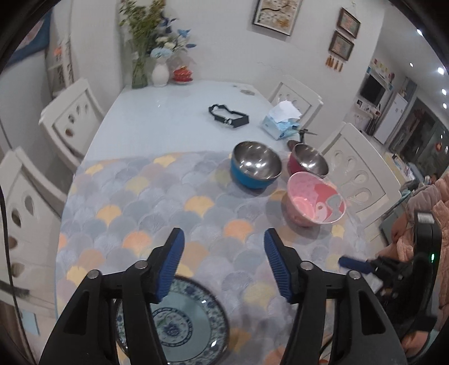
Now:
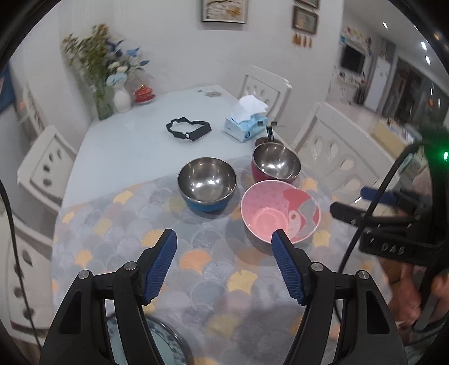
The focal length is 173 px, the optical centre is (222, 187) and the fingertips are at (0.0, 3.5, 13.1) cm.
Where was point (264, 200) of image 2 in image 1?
[299, 189]
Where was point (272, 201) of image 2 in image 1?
[305, 191]
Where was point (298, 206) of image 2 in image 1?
[326, 199]
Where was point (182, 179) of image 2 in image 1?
[238, 154]
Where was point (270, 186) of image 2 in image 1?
[307, 178]
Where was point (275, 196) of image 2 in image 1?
[308, 188]
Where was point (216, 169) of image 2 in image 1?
[266, 153]
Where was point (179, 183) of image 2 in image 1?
[235, 156]
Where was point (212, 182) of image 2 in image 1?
[258, 164]
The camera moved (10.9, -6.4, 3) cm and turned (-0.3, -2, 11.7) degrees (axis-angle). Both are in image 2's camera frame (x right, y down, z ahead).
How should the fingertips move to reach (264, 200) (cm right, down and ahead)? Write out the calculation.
Same point in image 1: (299, 189)
Lens distortion: too large to triangulate
Depth by eye ≈ 35.4 cm
Right of the camera ≈ 8.8 cm
Down from the camera ≈ 2.7 cm
Offset = (right, down, depth) − fingertips = (8.8, 2.7, 35.4) − (0.0, 3.5, 13.1) = (8.8, -0.8, 22.3) cm
If I closed now, would that point be between the fingertips? no
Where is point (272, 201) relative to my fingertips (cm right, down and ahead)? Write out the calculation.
Same point in image 1: (305, 191)
Lens distortion: too large to triangulate
Depth by eye ≈ 35.7 cm
Right of the camera ≈ 10.7 cm
Down from the camera ≈ 3.0 cm
Offset = (right, down, depth) − fingertips = (10.7, 3.0, 35.7) − (0.0, 3.5, 13.1) = (10.7, -0.5, 22.6) cm
If I closed now, would that point be between the fingertips? no
